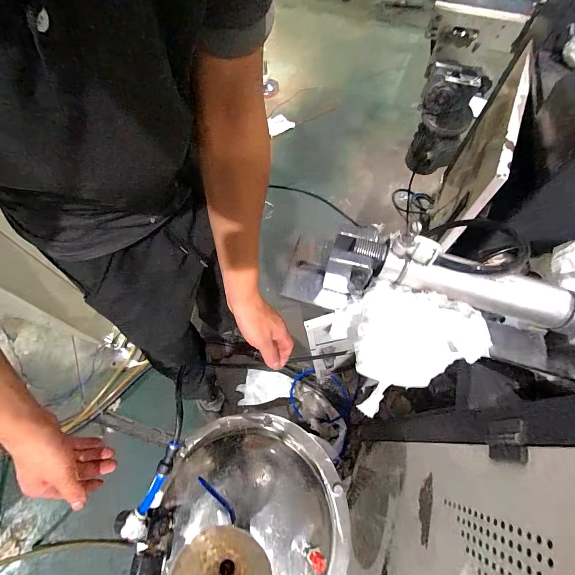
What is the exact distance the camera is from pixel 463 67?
79.7 centimetres

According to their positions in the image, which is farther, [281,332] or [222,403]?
[222,403]

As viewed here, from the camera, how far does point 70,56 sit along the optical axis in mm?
238

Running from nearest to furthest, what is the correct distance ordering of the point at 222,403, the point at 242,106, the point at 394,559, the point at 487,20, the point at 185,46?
the point at 185,46
the point at 242,106
the point at 394,559
the point at 487,20
the point at 222,403

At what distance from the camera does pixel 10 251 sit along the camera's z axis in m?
0.724

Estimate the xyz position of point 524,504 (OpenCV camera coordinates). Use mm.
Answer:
(205, 188, 273)

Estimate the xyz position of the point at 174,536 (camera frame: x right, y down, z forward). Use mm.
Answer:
(-156, 343, 428)

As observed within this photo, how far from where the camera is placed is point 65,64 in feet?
0.774

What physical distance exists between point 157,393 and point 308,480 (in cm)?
78.2

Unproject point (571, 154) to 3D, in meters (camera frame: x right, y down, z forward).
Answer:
(0.312, -0.146, 0.352)

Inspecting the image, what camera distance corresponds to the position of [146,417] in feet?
3.521

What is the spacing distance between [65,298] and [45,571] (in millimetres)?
851

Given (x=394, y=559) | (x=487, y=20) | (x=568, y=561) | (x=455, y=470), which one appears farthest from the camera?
(x=487, y=20)

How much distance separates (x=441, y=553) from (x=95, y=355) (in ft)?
3.960

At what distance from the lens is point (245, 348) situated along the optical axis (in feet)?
3.909

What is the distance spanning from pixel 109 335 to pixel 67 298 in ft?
0.748

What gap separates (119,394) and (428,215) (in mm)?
1450

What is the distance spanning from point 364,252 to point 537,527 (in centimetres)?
26.3

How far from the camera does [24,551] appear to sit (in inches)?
37.18

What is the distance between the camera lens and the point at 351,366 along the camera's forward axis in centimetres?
117.2

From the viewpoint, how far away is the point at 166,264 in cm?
54.0

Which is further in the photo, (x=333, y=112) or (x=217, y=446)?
(x=333, y=112)

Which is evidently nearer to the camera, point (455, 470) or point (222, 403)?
point (455, 470)
